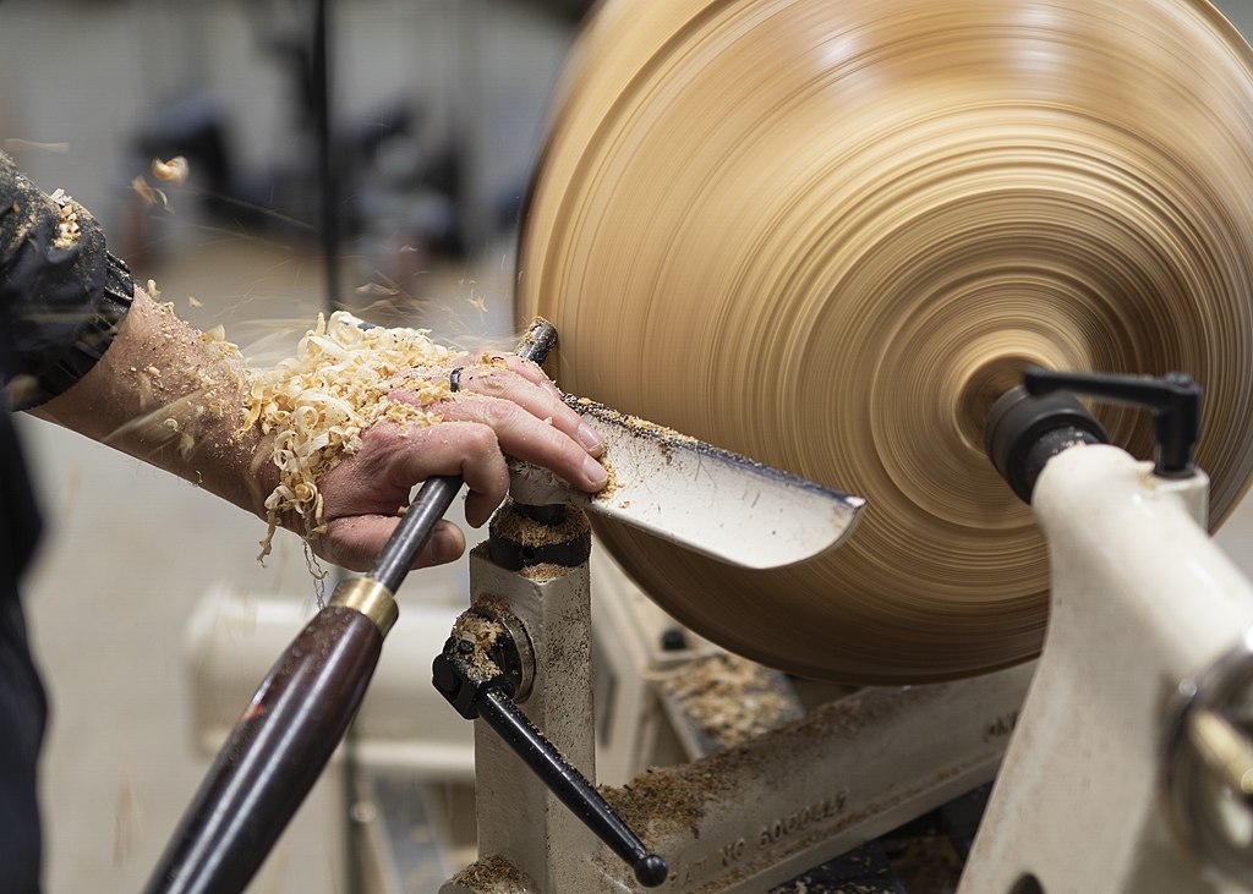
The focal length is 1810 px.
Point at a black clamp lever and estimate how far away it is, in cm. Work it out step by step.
Position in the image: (490, 697)
Opposite edges: (453, 630), (654, 886)
Size in the image = √((654 − 453)² + (886 − 630)²) = 325 px
Actual size ≈ 16.0 cm
Depth = focal length × actual size / size in the image = 1810 × 16.0 / 325 = 89.1 cm
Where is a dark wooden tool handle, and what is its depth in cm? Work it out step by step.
Position in the image: (272, 756)
Opposite edges: (185, 892), (362, 616)
Size in the image = √((362 − 185)² + (892 − 616)²) = 328 px
Actual size ≈ 13.3 cm
Depth = focal length × actual size / size in the image = 1810 × 13.3 / 328 = 73.4 cm
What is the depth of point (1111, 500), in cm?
75.7
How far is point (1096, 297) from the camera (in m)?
0.919
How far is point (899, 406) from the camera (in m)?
0.919
